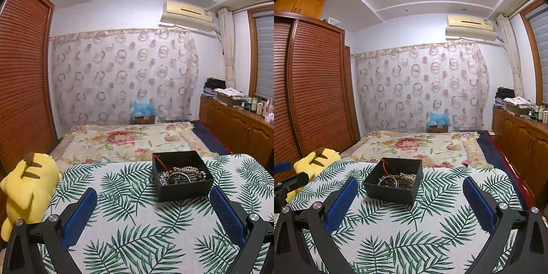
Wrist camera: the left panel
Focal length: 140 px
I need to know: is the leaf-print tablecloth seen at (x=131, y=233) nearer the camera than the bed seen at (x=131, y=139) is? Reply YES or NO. YES
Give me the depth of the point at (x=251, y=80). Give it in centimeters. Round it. 138
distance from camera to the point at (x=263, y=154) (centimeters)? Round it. 97
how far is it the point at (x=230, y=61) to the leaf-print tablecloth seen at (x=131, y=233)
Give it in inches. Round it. 96
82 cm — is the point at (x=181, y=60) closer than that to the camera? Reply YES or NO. NO
